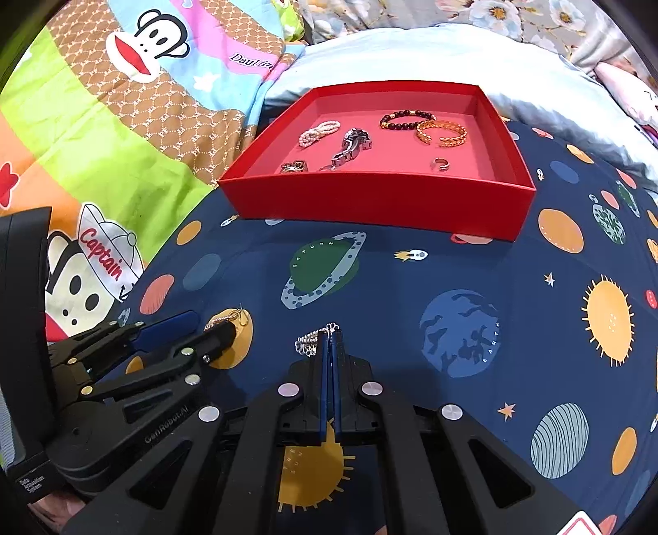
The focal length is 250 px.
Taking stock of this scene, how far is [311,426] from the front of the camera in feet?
0.216

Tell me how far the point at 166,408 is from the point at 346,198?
159 millimetres

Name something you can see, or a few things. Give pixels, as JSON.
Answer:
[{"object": "small ring", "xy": [441, 161]}]

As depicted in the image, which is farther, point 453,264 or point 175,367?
point 453,264

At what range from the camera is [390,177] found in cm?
14.2

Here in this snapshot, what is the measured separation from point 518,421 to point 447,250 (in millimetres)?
119

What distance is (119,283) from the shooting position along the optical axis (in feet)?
0.839

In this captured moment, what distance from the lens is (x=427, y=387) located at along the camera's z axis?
0.394 feet

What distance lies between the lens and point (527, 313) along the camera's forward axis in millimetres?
122

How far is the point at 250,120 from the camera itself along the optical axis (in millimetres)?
362

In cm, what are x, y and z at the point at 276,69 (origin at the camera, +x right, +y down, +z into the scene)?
(-12.1, -46.3, 42.1)

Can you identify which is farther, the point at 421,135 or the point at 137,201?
the point at 137,201

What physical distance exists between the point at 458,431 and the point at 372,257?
12.9cm

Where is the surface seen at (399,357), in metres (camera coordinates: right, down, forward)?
(0.038, 0.045, 0.133)

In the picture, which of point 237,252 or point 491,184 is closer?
point 491,184

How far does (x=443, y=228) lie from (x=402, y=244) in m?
0.032

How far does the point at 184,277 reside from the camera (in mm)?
208

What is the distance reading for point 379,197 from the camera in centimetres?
16.0
